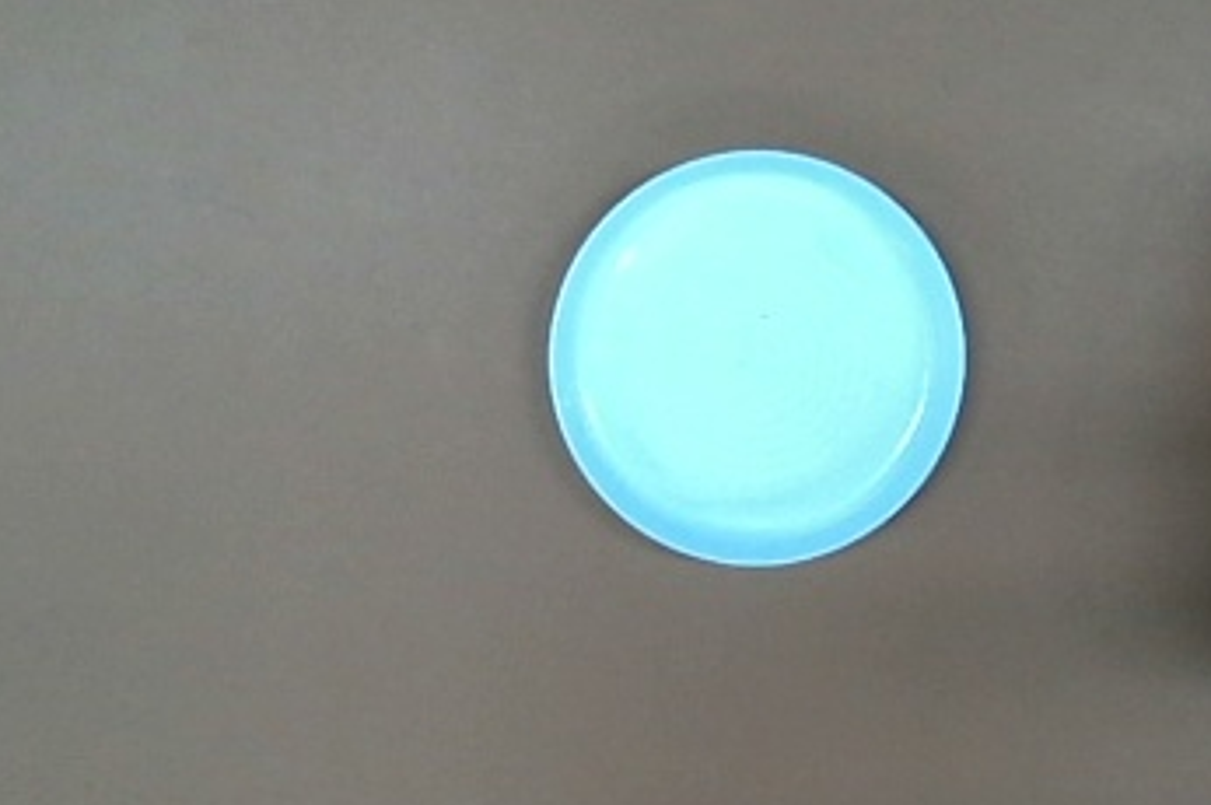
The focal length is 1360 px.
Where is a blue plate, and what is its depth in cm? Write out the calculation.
Position in the image: (757, 327)
Opposite edges: (551, 358), (964, 358)
Size in pixels = 964 - 551 = 413 px
Real size ≈ 18.6 cm
Depth = focal length · real size / size in pixels = 1360 · 18.6 / 413 = 61.2 cm
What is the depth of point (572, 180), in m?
0.615
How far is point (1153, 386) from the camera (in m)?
0.627
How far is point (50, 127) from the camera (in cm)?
61.2
